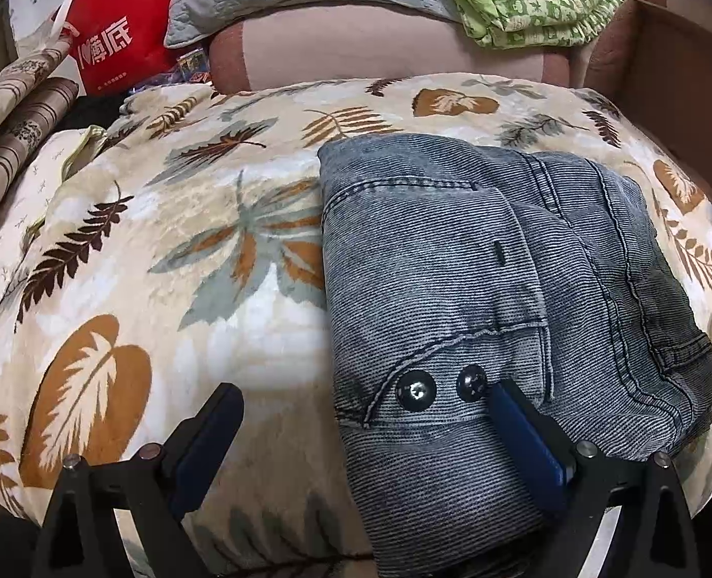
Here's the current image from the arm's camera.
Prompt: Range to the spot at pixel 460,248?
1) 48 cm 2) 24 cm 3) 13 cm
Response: 3

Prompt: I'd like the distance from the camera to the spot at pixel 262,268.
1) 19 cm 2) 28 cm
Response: 1

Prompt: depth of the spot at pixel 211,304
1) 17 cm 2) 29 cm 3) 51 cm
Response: 1

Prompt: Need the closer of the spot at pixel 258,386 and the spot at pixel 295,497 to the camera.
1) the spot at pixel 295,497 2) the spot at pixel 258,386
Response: 1

